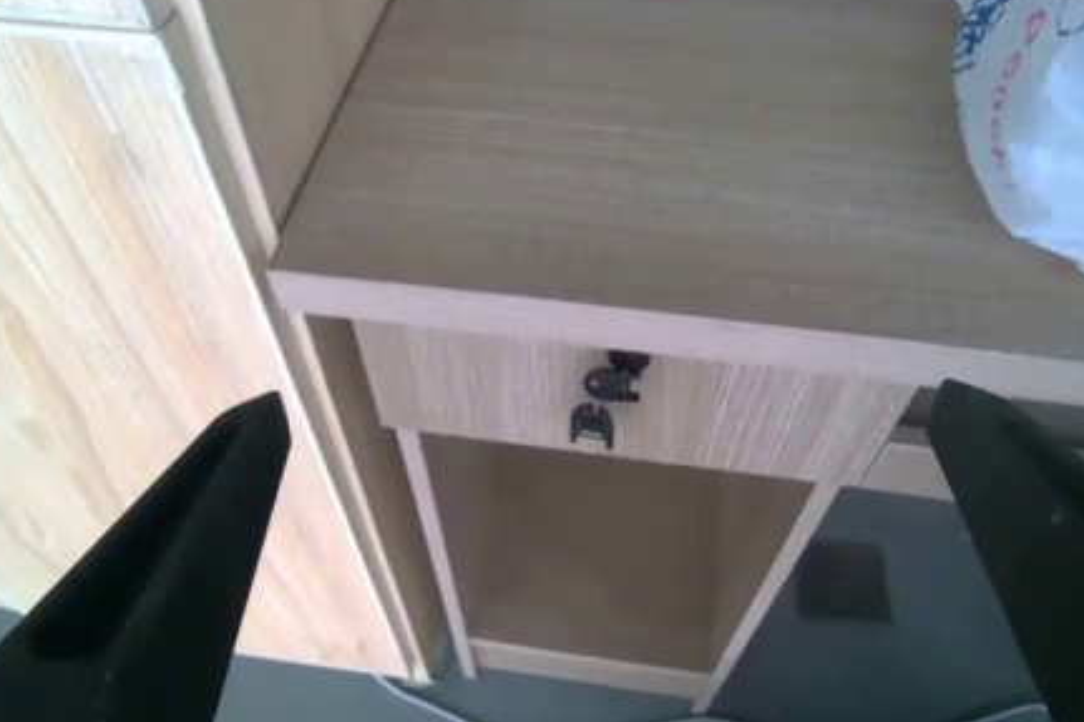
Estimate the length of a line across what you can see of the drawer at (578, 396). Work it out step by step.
Real size ~ 26.9 cm
Endpoints: (367, 369), (886, 436)
Size in pixels = sqrt((886 - 367)**2 + (436 - 369)**2) = 523 px
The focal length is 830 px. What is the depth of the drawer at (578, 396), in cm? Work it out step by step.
Distance from the camera = focal length * real size / size in pixels = 830 * 26.9 / 523 = 42.7 cm
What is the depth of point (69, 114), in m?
0.314
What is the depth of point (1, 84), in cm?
30.8
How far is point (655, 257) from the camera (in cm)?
36.6
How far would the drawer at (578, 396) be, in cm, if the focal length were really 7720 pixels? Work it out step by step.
Distance from the camera = focal length * real size / size in pixels = 7720 * 26.9 / 523 = 397.1 cm
